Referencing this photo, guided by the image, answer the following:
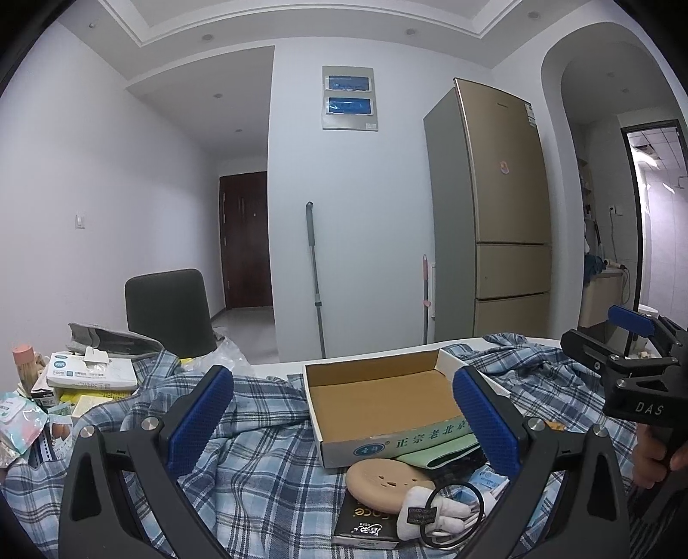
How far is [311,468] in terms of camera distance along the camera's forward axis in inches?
8.99

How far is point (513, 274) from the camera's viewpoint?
1.035 meters

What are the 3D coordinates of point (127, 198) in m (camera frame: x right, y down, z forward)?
(-1.687, -0.722, 1.447)

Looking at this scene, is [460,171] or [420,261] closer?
[460,171]

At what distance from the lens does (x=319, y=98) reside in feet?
4.143

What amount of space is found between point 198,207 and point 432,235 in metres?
2.901

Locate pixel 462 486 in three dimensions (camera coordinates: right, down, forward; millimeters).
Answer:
(111, 182, 176)

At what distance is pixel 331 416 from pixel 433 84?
6.364 ft

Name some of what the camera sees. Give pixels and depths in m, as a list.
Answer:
- box [387,400]: 0.350 m
- plaid shirt [258,452]: 0.249 m

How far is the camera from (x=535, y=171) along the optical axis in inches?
37.77

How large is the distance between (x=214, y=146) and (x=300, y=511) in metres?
3.966

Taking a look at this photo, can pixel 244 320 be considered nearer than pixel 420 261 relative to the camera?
No

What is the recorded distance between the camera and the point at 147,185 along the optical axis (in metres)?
1.722

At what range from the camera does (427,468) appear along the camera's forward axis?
0.196 m

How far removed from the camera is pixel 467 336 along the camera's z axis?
114.8cm

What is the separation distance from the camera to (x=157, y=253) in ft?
6.554

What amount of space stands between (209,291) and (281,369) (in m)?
3.341

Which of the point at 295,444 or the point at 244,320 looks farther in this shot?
the point at 244,320
